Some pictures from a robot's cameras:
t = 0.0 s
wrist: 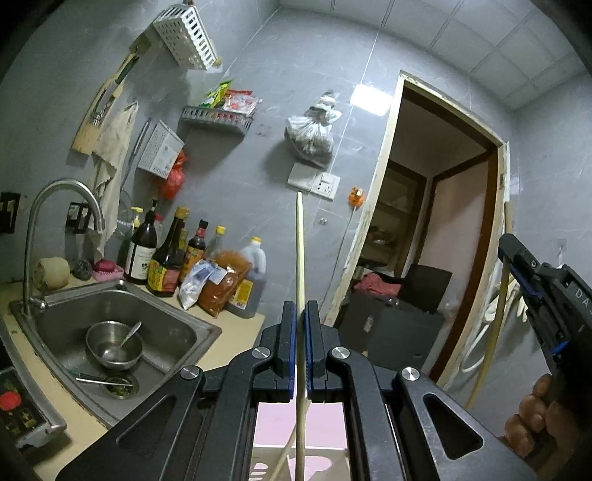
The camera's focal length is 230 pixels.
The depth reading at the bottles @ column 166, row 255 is 57 cm.
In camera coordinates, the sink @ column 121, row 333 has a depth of 44 cm.
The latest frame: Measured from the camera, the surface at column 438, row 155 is 178 cm away.
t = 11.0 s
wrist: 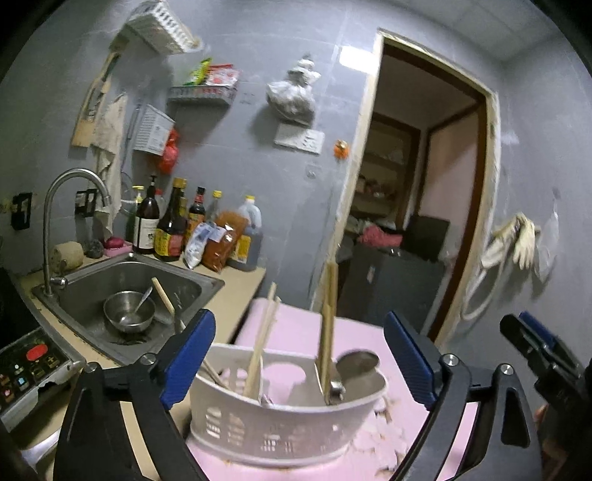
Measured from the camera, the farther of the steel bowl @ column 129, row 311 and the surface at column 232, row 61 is the surface at column 232, row 61.
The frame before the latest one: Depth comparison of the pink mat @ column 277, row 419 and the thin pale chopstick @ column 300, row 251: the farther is the pink mat.
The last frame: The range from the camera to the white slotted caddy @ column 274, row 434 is 14 cm.
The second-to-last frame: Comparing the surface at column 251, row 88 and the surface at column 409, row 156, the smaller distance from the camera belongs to the surface at column 251, row 88.
